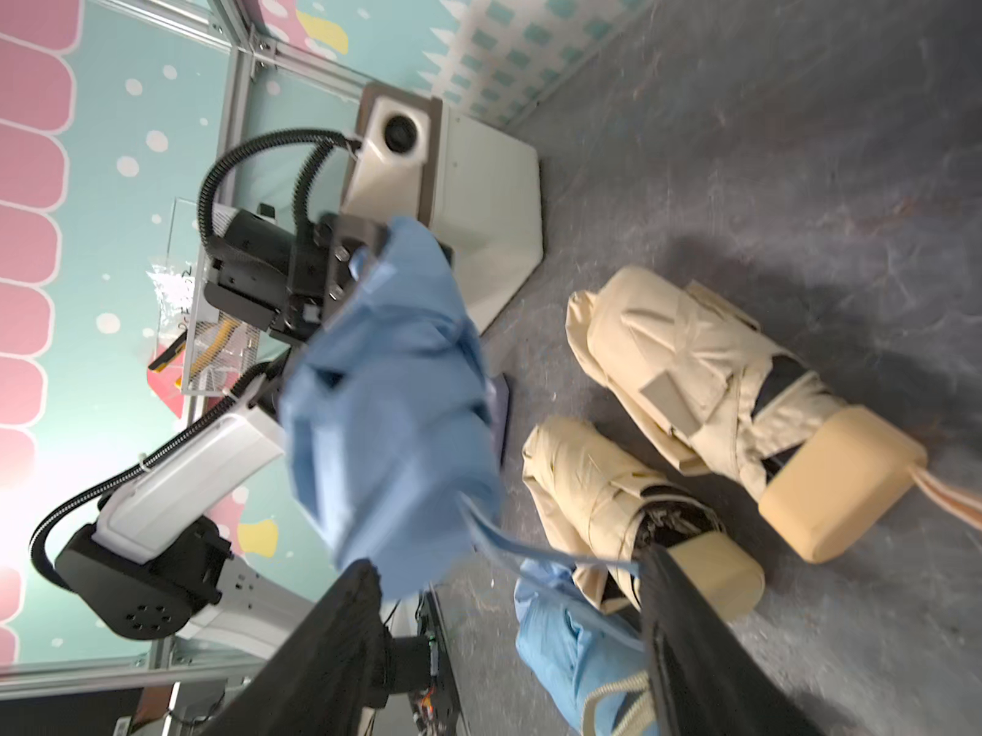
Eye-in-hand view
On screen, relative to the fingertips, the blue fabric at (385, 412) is higher.
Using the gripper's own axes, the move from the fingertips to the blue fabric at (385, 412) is 0.033 m left, 0.024 m up and 0.033 m forward.
